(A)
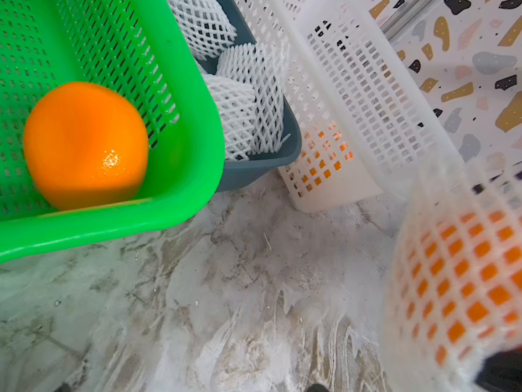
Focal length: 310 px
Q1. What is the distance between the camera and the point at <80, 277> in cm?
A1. Looks like 17 centimetres.

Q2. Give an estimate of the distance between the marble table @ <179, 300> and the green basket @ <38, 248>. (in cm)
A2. I'd say 14 centimetres.

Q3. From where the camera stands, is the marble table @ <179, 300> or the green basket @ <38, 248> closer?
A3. the green basket

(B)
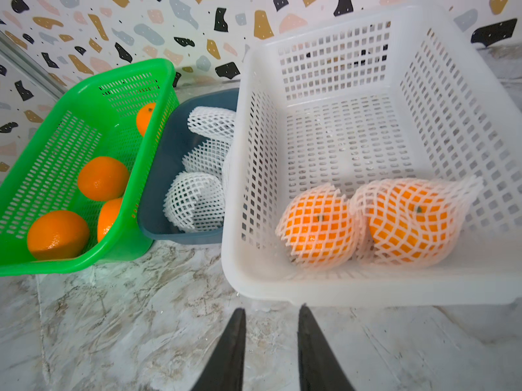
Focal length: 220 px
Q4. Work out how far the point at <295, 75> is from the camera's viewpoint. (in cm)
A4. I'd estimate 36 centimetres.

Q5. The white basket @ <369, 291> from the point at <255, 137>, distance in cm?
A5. Roughly 21 centimetres in a straight line.

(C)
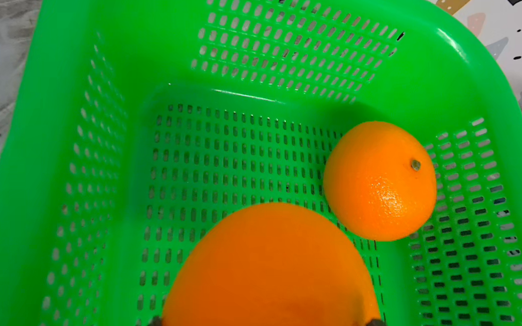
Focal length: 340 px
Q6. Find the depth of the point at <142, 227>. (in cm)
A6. Looks like 20 centimetres.

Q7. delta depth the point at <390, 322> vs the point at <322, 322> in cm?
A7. by 16 centimetres

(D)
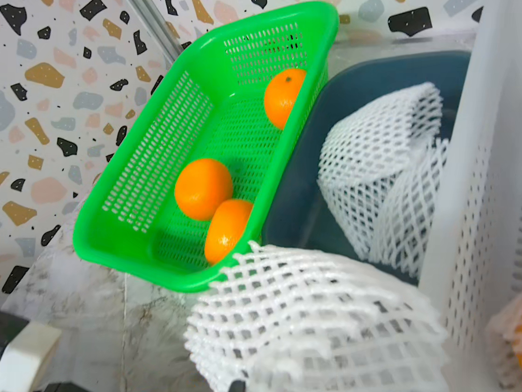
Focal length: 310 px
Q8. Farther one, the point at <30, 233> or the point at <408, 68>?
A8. The point at <30, 233> is deeper.

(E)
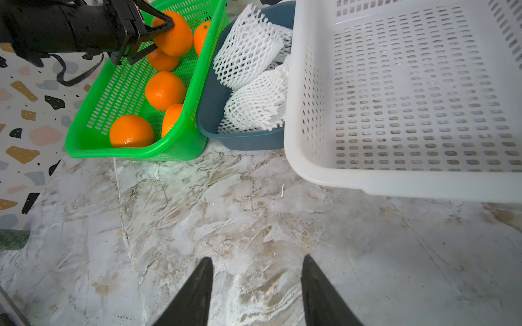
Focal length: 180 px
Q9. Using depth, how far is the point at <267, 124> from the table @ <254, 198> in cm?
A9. I get 10 centimetres.

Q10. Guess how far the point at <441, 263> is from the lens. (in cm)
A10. Depth: 18 centimetres.

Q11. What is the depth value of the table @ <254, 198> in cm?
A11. Approximately 27 centimetres.

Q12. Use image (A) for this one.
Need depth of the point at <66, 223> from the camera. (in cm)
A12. Somewhere near 10 centimetres.

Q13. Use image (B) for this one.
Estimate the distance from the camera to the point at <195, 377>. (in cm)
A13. The camera is 26 centimetres from the point at <195, 377>.

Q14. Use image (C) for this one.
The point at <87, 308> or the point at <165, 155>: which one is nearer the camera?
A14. Pretty sure it's the point at <87, 308>.

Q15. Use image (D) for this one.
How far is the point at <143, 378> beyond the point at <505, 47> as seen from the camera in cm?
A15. Looks like 8 centimetres.

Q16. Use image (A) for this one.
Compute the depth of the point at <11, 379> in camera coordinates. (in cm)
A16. It's roughly 13 centimetres from the lens.

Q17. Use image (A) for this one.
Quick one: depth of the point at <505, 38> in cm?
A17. I'd say 68 centimetres.

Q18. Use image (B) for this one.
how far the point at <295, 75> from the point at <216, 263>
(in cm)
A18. roughly 31 centimetres

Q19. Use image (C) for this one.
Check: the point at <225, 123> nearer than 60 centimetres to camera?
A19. yes

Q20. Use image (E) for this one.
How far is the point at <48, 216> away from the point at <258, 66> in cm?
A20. Estimated: 56 centimetres.

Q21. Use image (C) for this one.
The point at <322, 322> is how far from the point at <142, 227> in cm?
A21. Roughly 14 centimetres.

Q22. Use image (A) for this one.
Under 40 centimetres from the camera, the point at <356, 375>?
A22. yes

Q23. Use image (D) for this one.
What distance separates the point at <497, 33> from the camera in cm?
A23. Around 25 centimetres.

